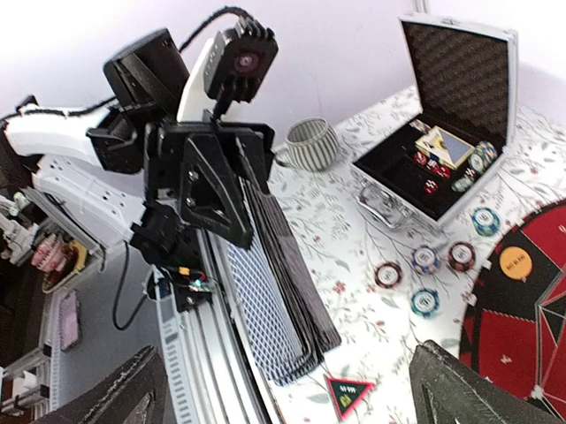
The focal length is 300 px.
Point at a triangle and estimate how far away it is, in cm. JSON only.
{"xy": [347, 392], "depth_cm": 31.6}
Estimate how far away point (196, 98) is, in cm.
19.5
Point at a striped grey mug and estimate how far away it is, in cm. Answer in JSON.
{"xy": [309, 149], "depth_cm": 54.1}
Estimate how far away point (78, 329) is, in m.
0.54
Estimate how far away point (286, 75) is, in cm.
62.6
